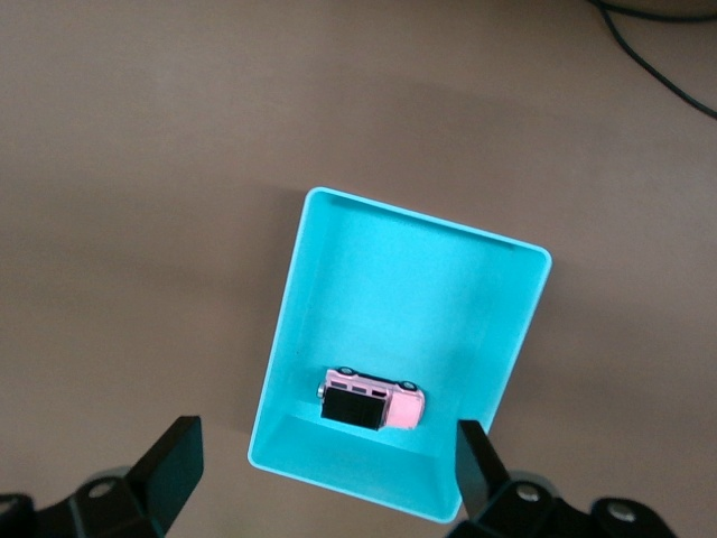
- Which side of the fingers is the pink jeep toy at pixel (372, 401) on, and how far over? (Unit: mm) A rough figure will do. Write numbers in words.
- right twenty-seven millimetres
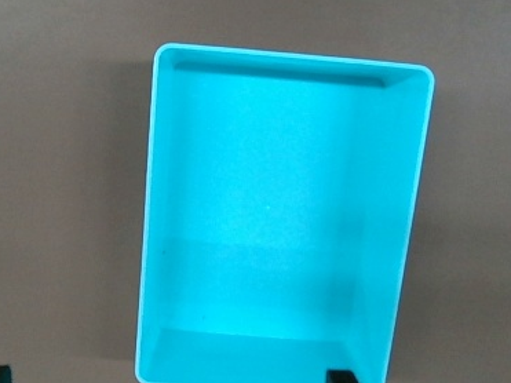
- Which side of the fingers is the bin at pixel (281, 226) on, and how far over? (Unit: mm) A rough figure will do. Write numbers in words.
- right ninety-four millimetres
